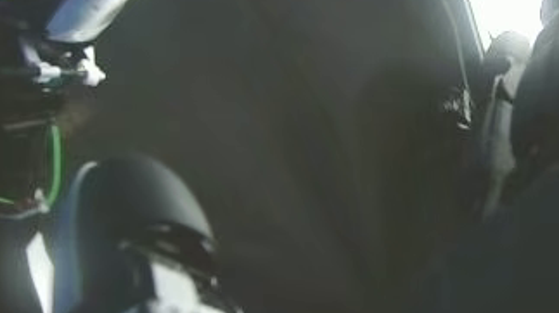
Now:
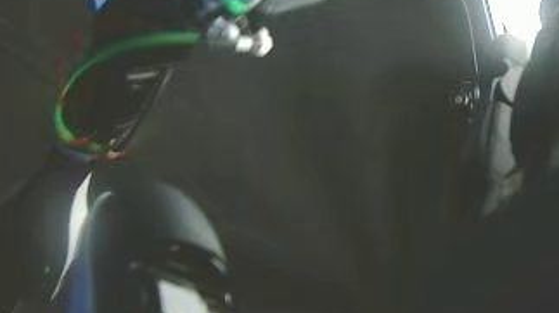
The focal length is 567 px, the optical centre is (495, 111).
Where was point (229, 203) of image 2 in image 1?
[224, 221]
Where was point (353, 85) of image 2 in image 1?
[344, 100]
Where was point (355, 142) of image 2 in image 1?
[348, 156]
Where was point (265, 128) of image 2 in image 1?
[258, 145]
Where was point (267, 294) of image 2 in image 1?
[265, 311]
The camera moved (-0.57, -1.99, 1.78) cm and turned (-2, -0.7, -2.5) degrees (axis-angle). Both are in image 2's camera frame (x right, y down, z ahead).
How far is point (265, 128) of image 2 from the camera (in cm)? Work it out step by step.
Match in image 1: (258, 145)
Lens distortion: small
Without the rotation = (258, 145) rotated by (2, 0.7, 2.5) degrees = (266, 115)
Disparity in y = 115 - 128 = -13 px
Pixels from centre = 115 - 111 = 4 px
Depth = (focal length · move down - pixels from centre · move ahead) / disparity = (567 · (-1.99) - 4 · 1.78) / (-13) = (-1128.33 - 7.12) / (-13) = -1135.45 / (-13) = 87.3 cm
